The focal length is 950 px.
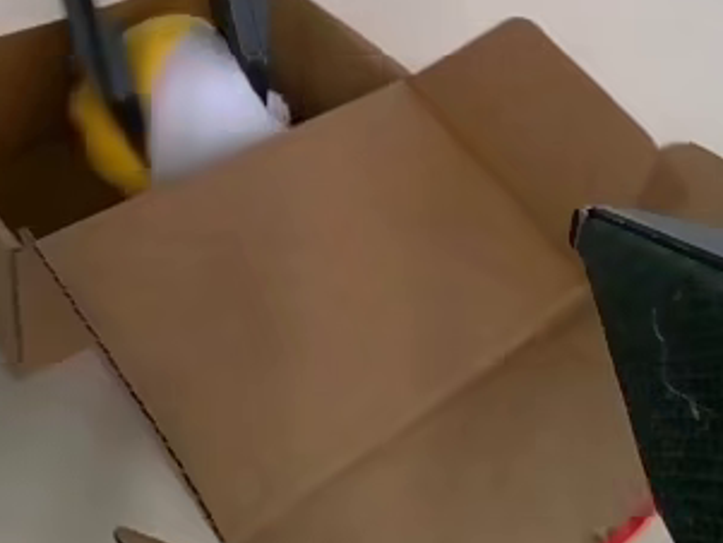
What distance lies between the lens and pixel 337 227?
0.904 feet

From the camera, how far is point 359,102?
0.294 m

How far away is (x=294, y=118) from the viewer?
0.352 m

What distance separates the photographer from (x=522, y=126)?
29.5cm

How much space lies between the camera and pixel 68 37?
0.982 feet

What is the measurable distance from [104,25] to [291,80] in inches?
3.21

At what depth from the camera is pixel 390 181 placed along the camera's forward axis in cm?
28.9

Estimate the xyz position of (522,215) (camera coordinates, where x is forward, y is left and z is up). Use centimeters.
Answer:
(30.3, -4.8, 1.8)

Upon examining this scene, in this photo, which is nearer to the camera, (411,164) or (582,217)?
(582,217)

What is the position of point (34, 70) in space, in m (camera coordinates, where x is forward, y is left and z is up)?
(0.306, 0.110, 0.067)

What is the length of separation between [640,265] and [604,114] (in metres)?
0.200

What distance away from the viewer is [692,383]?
0.086m

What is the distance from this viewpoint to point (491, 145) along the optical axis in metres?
0.301

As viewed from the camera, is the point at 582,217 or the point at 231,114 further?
the point at 231,114

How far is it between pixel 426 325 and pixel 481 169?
57 mm

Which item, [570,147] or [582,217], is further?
[570,147]

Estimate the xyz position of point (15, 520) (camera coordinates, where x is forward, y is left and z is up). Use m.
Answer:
(0.252, 0.092, -0.067)

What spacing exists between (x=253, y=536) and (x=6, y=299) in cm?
9.0

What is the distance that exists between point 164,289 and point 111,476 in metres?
0.058

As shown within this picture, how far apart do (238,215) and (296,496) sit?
0.247 ft

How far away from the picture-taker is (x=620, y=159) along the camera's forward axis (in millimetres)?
283
